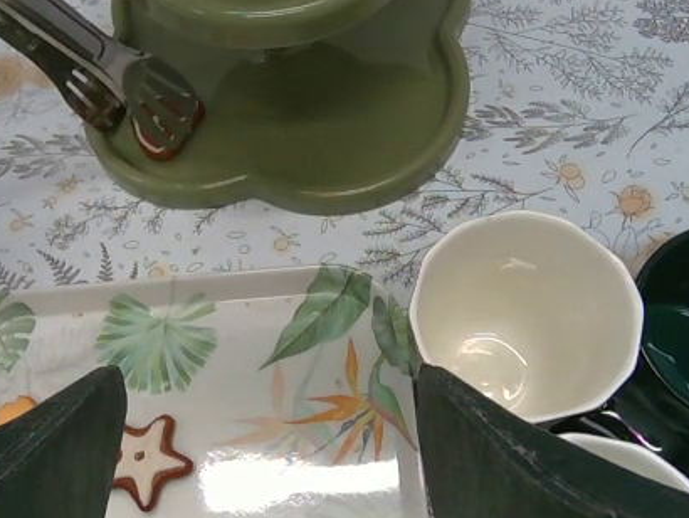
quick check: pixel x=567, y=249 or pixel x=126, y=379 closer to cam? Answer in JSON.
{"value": "pixel x=567, y=249"}
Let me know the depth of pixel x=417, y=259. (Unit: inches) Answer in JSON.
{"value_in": 15.2}
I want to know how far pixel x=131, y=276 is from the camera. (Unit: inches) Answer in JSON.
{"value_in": 15.5}
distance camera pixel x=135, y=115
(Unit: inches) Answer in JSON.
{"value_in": 15.8}
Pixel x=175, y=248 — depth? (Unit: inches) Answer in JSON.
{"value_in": 15.7}
